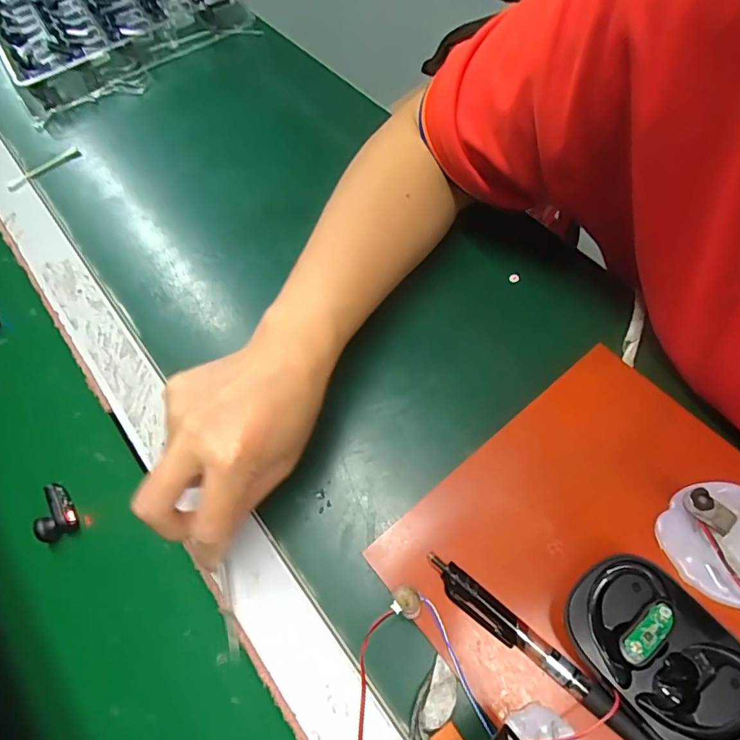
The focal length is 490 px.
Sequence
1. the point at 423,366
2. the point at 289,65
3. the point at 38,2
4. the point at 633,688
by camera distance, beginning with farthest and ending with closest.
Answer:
the point at 38,2
the point at 289,65
the point at 423,366
the point at 633,688

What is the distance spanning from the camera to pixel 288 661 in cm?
26.4

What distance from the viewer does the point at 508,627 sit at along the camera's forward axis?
0.238 m

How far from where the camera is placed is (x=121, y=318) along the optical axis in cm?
38.8

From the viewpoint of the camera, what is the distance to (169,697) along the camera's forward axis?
26.6 centimetres

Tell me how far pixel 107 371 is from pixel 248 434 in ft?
0.585

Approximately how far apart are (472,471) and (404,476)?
0.044 m

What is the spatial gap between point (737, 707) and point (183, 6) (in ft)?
2.247

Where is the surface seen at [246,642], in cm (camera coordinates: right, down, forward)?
(-7.0, 15.6, 27.2)

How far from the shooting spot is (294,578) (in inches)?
11.26

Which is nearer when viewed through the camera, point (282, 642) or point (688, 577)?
point (688, 577)

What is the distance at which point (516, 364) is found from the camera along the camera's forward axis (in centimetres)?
33.8

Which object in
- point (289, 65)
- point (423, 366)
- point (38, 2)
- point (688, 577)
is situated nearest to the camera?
point (688, 577)

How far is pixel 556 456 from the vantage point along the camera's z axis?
28.0 centimetres

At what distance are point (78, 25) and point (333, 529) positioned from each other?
22.12 inches

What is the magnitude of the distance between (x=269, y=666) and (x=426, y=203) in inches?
11.78

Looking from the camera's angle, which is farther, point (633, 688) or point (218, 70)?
point (218, 70)

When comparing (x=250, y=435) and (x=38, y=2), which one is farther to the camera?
(x=38, y=2)

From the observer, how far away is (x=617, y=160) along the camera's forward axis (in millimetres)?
258

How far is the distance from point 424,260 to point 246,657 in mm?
283

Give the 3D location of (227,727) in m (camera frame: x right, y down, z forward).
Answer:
(-0.076, 0.193, 0.255)

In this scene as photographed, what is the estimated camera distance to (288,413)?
0.272 meters

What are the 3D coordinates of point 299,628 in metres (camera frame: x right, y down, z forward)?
(-0.040, 0.149, 0.272)
